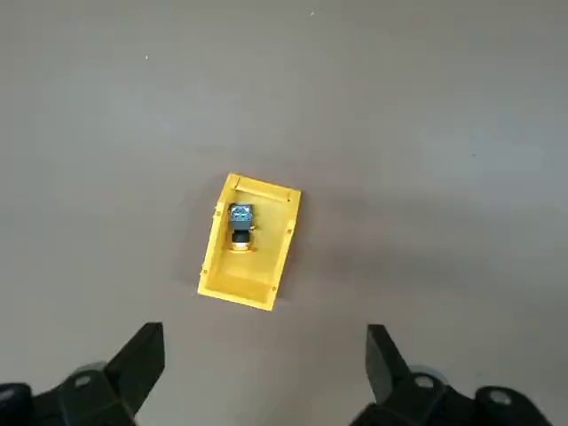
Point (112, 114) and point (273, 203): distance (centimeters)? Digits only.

28.9

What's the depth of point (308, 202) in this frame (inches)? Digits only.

22.2

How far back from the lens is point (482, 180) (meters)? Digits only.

0.561

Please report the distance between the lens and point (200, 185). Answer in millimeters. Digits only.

555

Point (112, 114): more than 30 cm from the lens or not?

Yes.

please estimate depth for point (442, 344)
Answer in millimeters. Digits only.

609

